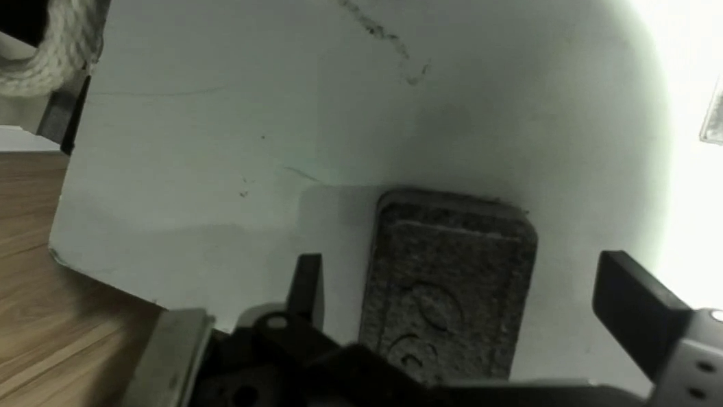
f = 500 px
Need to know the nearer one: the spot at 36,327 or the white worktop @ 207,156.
white worktop @ 207,156
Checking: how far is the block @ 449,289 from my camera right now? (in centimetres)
15.9
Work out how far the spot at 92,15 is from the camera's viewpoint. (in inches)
8.1
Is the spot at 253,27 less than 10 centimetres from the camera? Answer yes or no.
No
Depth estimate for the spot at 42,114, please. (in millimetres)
1188
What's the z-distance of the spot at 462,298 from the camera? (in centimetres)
15.9
